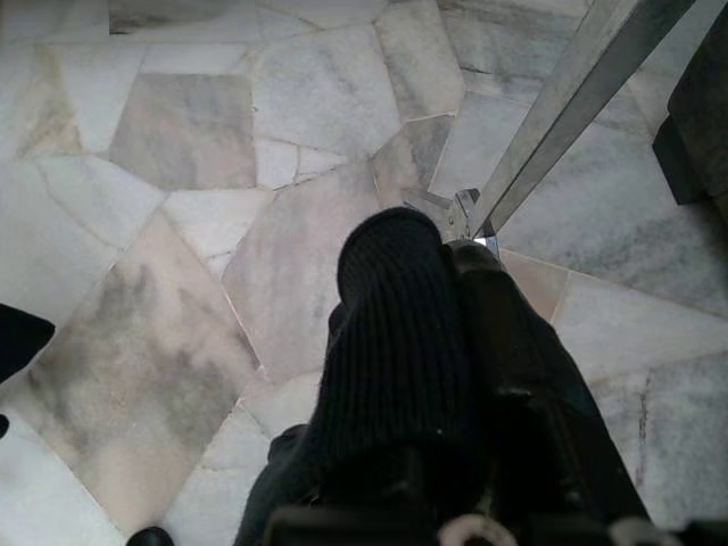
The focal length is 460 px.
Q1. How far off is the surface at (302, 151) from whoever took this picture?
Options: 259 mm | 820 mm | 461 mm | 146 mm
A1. 820 mm

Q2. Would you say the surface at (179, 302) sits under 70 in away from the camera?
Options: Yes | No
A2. Yes

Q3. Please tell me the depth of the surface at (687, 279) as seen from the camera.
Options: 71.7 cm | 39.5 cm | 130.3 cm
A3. 71.7 cm

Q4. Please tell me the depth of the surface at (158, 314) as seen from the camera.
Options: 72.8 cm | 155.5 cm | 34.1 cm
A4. 72.8 cm

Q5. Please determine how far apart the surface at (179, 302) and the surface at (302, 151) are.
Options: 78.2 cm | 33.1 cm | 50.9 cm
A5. 33.1 cm

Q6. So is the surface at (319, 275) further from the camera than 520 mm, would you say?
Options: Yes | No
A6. Yes

